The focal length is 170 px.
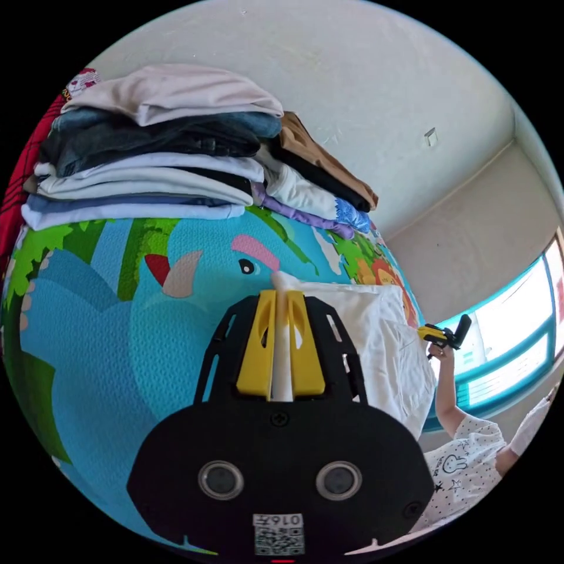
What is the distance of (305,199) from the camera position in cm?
37.8

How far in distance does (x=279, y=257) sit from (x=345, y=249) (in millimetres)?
338

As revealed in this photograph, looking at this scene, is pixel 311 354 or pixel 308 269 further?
pixel 308 269

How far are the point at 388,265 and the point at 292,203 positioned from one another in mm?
755

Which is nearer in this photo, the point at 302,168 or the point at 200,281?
the point at 200,281

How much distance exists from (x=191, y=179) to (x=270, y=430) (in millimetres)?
275

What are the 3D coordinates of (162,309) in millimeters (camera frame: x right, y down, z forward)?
(-151, 28, 173)

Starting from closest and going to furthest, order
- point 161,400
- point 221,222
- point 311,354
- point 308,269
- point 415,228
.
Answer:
point 311,354, point 161,400, point 221,222, point 308,269, point 415,228

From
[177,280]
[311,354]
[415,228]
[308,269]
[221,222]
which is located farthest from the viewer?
[415,228]

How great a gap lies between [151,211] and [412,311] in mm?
1112

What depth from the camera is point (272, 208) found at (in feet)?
1.295

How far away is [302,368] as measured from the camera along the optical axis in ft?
0.224

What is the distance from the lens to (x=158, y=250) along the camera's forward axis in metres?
0.199

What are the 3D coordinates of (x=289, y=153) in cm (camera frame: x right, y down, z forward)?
(1.3, -30.8, 30.8)

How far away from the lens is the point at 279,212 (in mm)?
413

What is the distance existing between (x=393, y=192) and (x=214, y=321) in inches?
58.43

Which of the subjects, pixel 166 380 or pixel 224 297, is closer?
pixel 166 380

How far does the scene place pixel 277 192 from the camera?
33.9 cm

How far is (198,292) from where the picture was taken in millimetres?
212

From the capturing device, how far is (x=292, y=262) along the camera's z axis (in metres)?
0.358

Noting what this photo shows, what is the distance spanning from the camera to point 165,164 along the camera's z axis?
0.151 m

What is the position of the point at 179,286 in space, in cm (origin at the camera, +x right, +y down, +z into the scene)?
(-14.2, -0.1, 19.8)

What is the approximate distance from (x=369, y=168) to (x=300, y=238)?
2.706 feet
